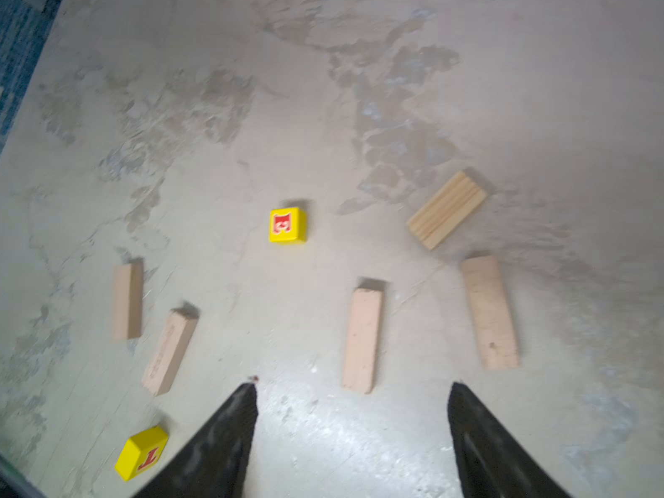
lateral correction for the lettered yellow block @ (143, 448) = left
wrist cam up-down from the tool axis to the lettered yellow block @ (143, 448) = down: 184 mm
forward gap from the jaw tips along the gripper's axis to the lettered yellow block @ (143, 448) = 91 mm
